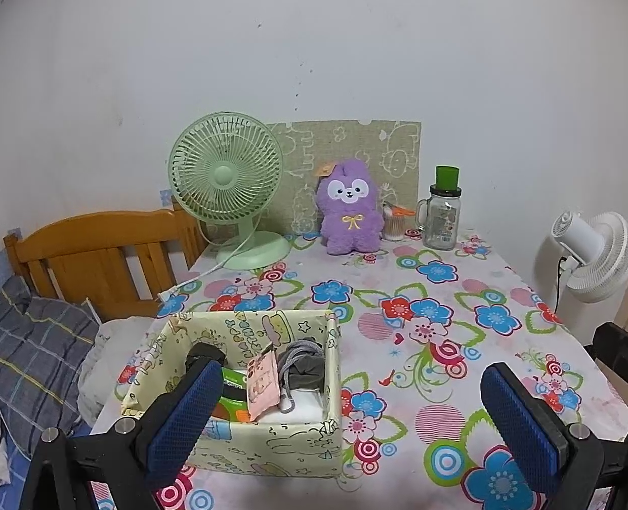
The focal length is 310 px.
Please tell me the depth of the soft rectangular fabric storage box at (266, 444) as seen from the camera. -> Depth: 8.2 inches.
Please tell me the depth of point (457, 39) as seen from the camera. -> Depth: 22.6 inches.
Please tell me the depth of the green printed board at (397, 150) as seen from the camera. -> Depth: 28.2 inches.
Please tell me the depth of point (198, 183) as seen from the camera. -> Depth: 20.7 inches.
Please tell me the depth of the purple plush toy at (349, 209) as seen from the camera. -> Depth: 25.9 inches.
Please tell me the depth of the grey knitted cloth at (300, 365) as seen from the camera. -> Depth: 11.0 inches.
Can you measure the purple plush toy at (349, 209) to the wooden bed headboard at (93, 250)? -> About 30.8 inches.
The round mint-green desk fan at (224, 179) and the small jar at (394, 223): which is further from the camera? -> The small jar is further.
